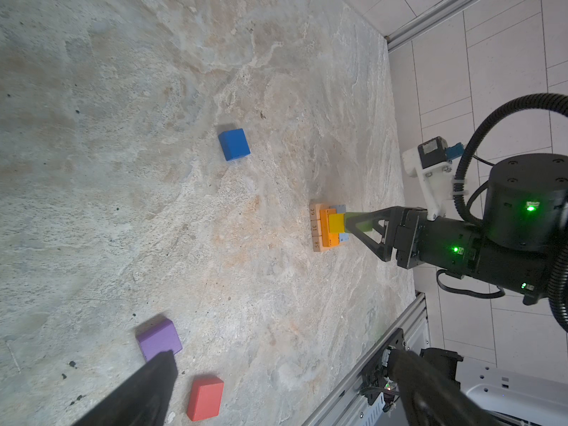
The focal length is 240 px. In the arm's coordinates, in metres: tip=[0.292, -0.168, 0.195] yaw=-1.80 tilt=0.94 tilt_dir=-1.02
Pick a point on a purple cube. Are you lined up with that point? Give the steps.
Purple cube: pixel (160, 339)
Where the gripper would land if lowered vertically: (147, 307)
Error right in the picture ≈ 0.009 m
Error up in the picture ≈ -0.027 m
Picture right, in the arm's axes = (cos(yaw), sin(yaw)) = (cos(-1.80), sin(-1.80)) = (-0.227, -0.974)
Picture up, in the arm's axes = (-sin(yaw), cos(yaw)) = (0.974, -0.227)
Move = error right × picture right + error up × picture up = 0.009 × (-0.227, -0.974) + (-0.027) × (0.974, -0.227) = (-0.028, -0.003) m
New position = tip + move = (0.292, -0.168) + (-0.028, -0.003) = (0.264, -0.171) m
Length of the move = √((-0.028)² + (-0.003)²) = 0.028 m
Lined up (within 0.02 m)? 0.028 ≥ 0.02, so no
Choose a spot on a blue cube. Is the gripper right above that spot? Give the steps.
Blue cube: pixel (233, 139)
Where the gripper would land if lowered vertically: (147, 307)
Error right in the picture ≈ 0.075 m
Error up in the picture ≈ 0.176 m
Picture right, in the arm's axes = (cos(yaw), sin(yaw)) = (cos(-1.80), sin(-1.80)) = (-0.227, -0.974)
Picture up, in the arm's axes = (-sin(yaw), cos(yaw)) = (0.974, -0.227)
Move = error right × picture right + error up × picture up = 0.075 × (-0.227, -0.974) + 0.176 × (0.974, -0.227) = (0.154, -0.113) m
New position = tip + move = (0.292, -0.168) + (0.154, -0.113) = (0.446, -0.281) m
Length of the move = √(0.154² + (-0.113)²) = 0.191 m
Lined up (within 0.02 m)? 0.191 ≥ 0.02, so no
